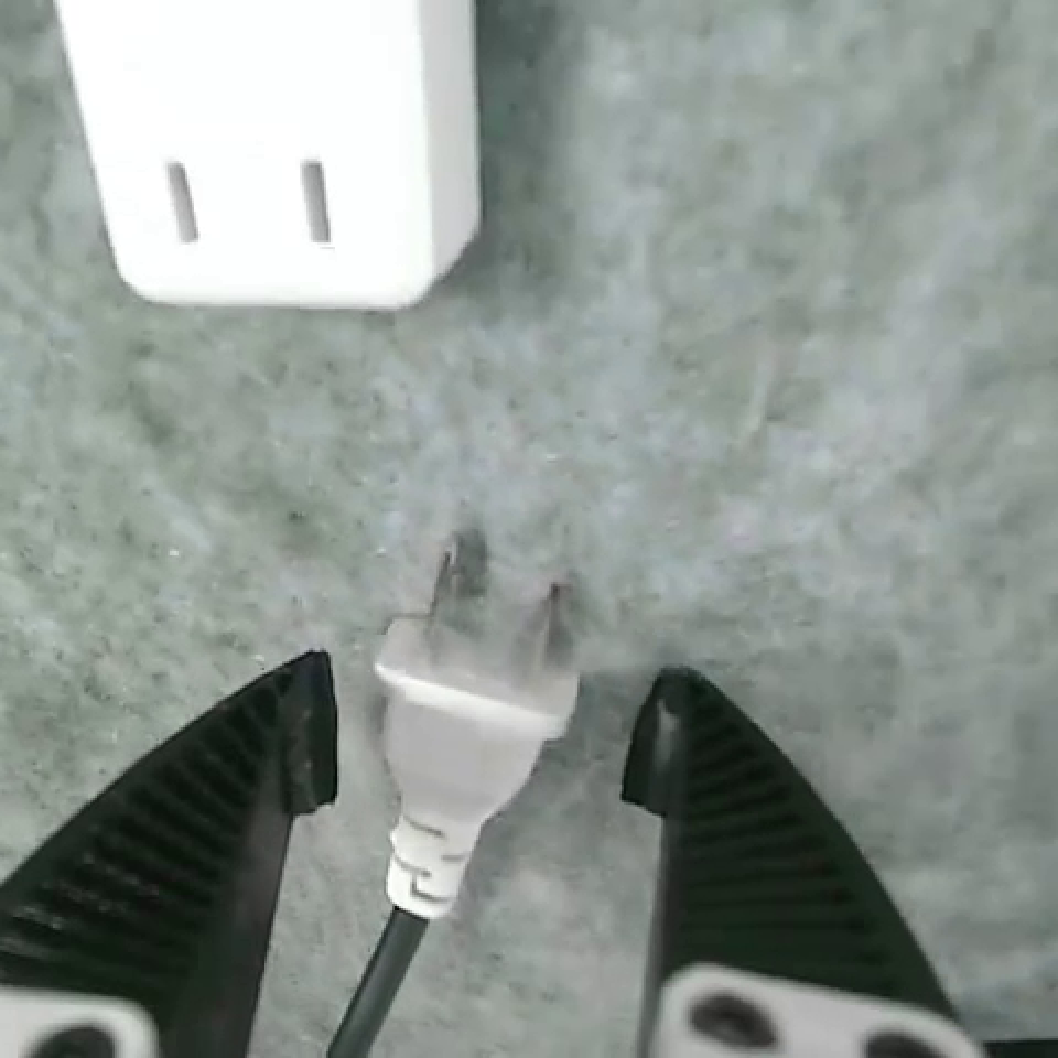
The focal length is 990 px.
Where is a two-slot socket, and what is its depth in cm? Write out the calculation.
Position in the image: (281, 146)
Endpoints: (91, 155), (479, 155)
Apparent size = 479 - 91 = 388 px
True size ~ 3.4 cm
Distance = focal length * true size / apparent size = 990 * 3.4 / 388 = 8.7 cm
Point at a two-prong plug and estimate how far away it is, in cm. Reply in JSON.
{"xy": [461, 717], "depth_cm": 12.5}
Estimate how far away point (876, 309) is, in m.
0.094
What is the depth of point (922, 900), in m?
0.131
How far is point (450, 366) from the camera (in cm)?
10.8
